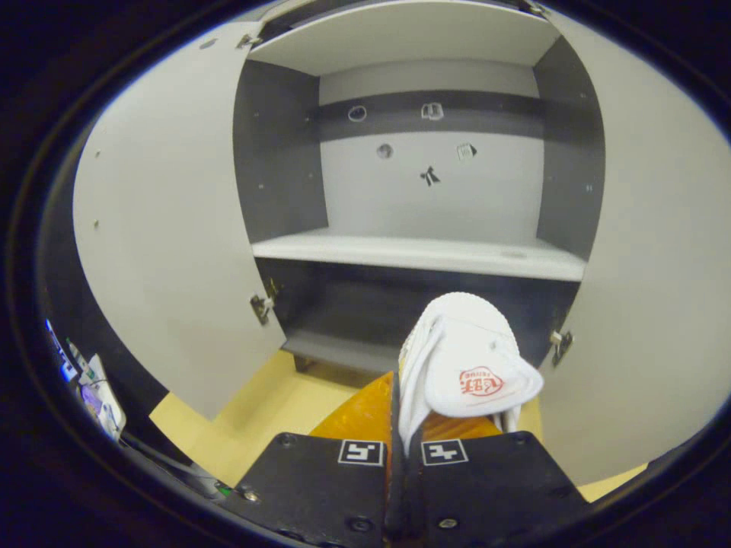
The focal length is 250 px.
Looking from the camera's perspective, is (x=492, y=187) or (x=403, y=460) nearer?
(x=403, y=460)

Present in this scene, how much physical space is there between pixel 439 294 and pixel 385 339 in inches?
8.03

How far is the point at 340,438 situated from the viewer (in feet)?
0.246

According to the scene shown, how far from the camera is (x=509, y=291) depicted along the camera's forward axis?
0.511m

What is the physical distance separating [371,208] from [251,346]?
0.412 meters

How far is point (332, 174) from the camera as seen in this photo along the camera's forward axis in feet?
1.757

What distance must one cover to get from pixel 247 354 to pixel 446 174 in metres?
0.534

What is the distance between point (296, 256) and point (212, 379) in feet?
0.833

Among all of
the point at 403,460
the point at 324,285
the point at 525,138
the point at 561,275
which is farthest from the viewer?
the point at 324,285

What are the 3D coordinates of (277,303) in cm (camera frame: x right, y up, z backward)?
(-16.5, -6.0, -43.2)

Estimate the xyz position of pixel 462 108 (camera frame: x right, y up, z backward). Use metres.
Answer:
(0.175, 0.381, -0.351)

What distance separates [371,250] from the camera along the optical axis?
298 mm

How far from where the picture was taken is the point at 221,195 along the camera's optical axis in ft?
0.958

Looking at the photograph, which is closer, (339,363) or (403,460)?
(403,460)

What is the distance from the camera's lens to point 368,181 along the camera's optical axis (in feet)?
1.685

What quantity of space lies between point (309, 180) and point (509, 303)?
1.806ft

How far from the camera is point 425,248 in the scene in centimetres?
30.0

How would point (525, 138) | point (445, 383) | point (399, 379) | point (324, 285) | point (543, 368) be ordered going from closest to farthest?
point (445, 383), point (399, 379), point (543, 368), point (525, 138), point (324, 285)

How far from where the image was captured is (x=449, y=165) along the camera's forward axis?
42.9 centimetres

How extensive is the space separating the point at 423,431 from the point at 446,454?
23mm

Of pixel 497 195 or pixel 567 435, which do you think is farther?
pixel 497 195

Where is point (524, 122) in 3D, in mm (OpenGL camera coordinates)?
(294, 350, -311)

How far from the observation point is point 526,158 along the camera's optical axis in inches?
13.90
